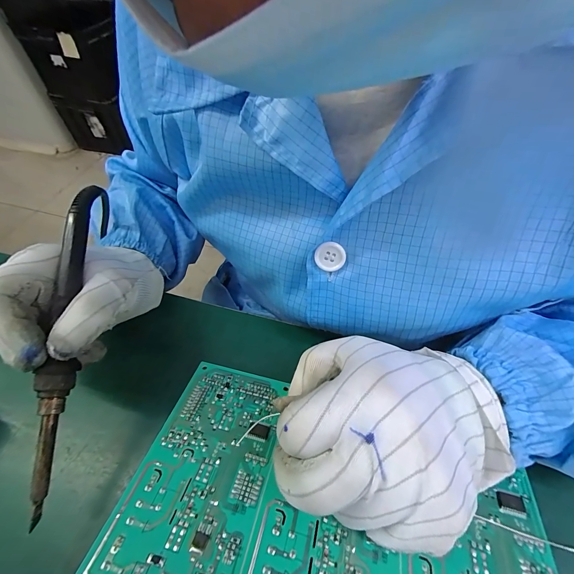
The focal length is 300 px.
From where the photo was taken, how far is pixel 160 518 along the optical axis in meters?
0.16

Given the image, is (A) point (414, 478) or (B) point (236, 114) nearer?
(A) point (414, 478)

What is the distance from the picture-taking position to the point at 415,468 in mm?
125

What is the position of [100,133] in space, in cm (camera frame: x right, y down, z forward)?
(-109.5, -90.1, 178.3)

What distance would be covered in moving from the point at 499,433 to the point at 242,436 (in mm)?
146

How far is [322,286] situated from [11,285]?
0.18 meters

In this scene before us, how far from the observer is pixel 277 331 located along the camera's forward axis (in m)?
0.28

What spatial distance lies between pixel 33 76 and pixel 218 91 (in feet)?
7.03

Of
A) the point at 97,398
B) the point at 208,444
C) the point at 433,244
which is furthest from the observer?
the point at 97,398

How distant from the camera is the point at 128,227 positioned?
27.8cm

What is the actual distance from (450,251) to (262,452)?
0.16 meters

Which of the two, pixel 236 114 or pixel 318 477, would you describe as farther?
pixel 236 114

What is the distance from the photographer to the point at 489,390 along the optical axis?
16.3cm

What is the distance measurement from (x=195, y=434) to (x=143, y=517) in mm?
48

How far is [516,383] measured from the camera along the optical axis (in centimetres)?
16.5

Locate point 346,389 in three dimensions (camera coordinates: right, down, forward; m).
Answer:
(0.028, 0.048, 0.141)

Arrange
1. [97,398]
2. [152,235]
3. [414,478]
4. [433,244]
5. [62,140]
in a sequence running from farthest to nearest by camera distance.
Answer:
1. [62,140]
2. [152,235]
3. [97,398]
4. [433,244]
5. [414,478]

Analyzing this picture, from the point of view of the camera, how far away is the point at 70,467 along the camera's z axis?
20.6 cm

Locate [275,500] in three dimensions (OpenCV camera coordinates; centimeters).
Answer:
(-0.6, 12.0, 17.1)

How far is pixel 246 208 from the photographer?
21.7 cm

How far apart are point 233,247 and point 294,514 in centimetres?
17.5

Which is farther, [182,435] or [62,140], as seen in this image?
[62,140]

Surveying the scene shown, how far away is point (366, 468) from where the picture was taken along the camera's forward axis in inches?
4.96
